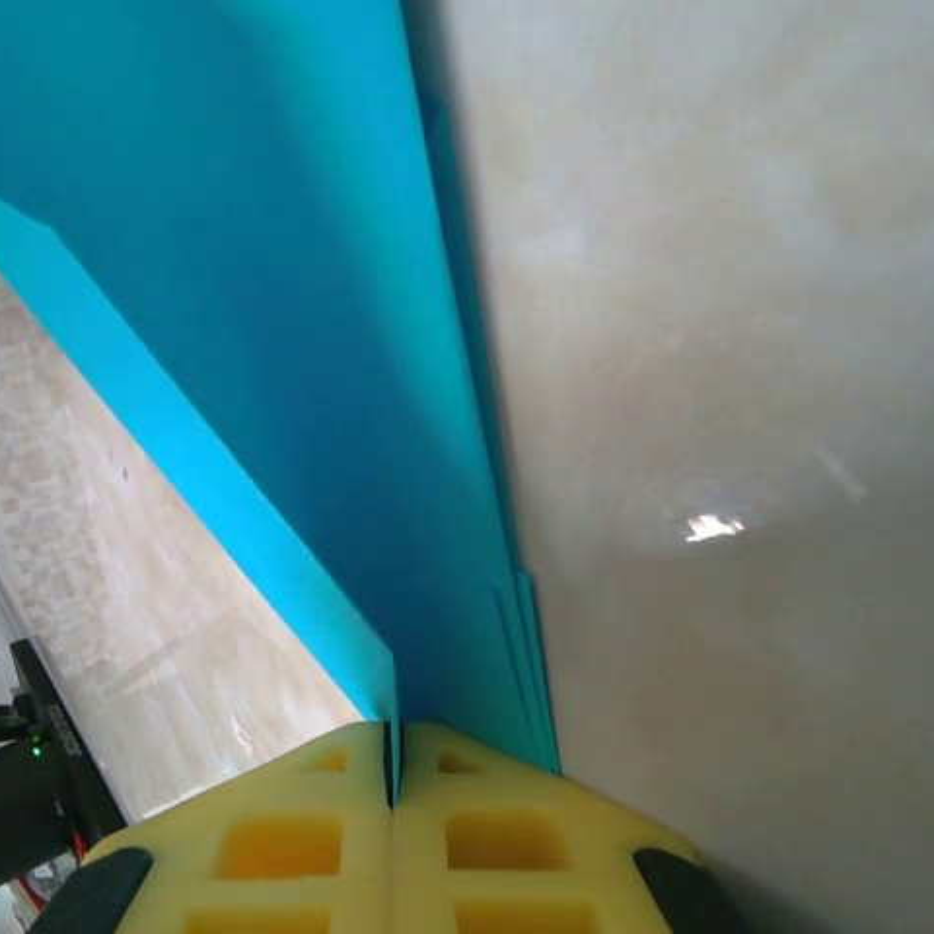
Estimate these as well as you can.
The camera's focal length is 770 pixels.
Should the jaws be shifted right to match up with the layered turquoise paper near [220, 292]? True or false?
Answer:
False.
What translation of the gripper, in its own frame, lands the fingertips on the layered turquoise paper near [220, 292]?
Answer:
Left 1.9 centimeters, then up 5.5 centimeters, then forward 1.2 centimeters.
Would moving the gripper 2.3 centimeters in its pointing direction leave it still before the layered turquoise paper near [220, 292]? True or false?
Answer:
False.
